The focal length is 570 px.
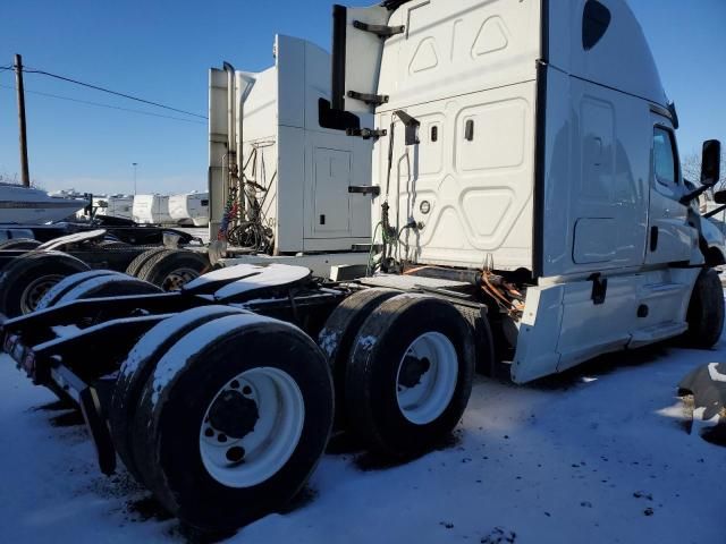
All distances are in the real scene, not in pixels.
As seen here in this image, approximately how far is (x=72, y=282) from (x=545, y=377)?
13.9 ft

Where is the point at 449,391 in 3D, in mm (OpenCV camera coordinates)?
(597, 823, 3934)

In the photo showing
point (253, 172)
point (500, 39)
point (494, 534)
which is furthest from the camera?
point (253, 172)

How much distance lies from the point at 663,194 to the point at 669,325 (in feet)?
4.66

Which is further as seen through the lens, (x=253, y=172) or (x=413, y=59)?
(x=253, y=172)

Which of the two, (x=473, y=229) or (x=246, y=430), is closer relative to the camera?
(x=246, y=430)

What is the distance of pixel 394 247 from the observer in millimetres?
5926

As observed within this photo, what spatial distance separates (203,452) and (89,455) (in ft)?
4.54

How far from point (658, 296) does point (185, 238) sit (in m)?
8.35

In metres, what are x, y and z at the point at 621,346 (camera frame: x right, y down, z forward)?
(2.48, 0.71, 5.50)

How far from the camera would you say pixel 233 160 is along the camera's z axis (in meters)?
10.3

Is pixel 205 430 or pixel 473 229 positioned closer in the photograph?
pixel 205 430

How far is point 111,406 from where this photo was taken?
8.82ft

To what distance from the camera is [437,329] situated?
12.5 ft

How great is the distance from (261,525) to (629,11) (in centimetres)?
534

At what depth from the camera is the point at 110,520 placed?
2895mm

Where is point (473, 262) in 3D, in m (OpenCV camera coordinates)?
(1.00, -0.09, 5.17)

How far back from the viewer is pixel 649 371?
575 centimetres

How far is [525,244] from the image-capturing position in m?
4.72

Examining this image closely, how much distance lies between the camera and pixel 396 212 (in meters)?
5.88

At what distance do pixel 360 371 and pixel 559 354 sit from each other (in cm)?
216

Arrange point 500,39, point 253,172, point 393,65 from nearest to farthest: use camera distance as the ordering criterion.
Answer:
1. point 500,39
2. point 393,65
3. point 253,172

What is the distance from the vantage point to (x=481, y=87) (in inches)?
194
